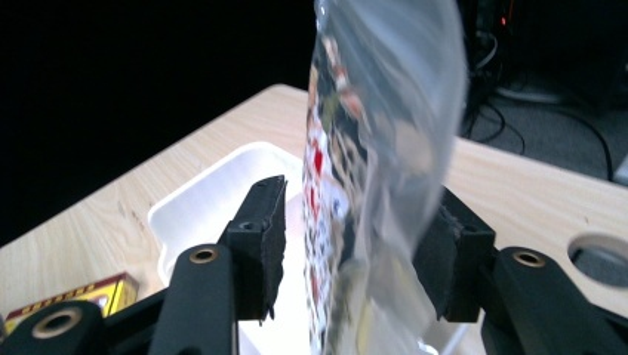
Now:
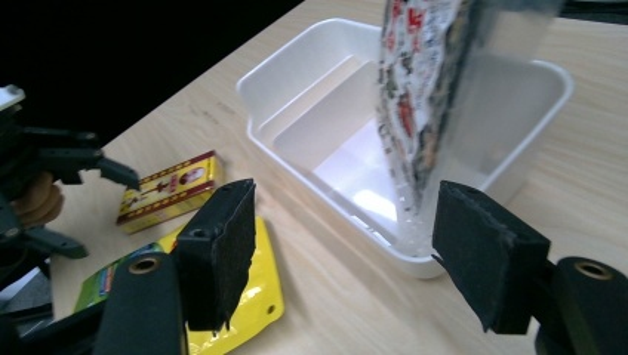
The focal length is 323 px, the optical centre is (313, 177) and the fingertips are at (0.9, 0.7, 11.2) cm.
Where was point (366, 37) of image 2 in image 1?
[294, 165]
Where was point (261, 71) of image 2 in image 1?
[179, 198]
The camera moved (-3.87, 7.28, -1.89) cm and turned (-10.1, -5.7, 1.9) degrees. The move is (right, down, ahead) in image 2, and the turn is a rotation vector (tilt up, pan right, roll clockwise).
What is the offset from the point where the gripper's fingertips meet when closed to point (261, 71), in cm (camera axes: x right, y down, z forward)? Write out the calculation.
Same point in image 1: (179, 198)
Lens distortion: small
With the camera's turn undone = (179, 198) rotated by (10.1, 5.7, -1.9) degrees = (215, 145)
Shift in y = 145 - 71 = 74 px
Pixels from centre = 145 - 177 = -32 px
Depth = (focal length · move down - pixels from centre · move ahead) / shift = (323 · 7.28 - (-32) · (-1.89)) / 74 = (2351.44 - 60.48) / 74 = 2290.96 / 74 = 31.0 cm
Right of the camera = (x - centre x) · depth / focal length = (261 - 313) · 31.0 / 323 = -5.0 cm
Down from the camera = (y - centre y) · depth / focal length = (71 - 177) · 31.0 / 323 = -10.2 cm
Offset = (right, down, depth) - fingertips = (-5.0, -10.2, 31.0) - (0.9, 0.7, 11.2) = (-5.9, -10.9, 19.8) cm
Is that point where the fingertips would close? no
